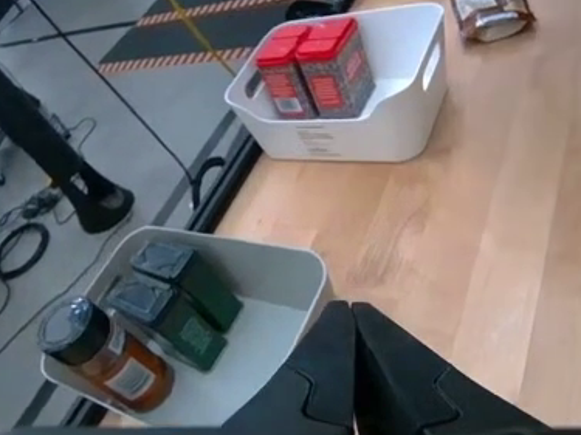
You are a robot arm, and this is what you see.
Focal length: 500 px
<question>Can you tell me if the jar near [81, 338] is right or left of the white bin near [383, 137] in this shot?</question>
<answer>Left.</answer>
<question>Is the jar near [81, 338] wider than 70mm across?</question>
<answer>No.</answer>
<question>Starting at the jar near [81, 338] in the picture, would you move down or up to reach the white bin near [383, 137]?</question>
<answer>Up.</answer>
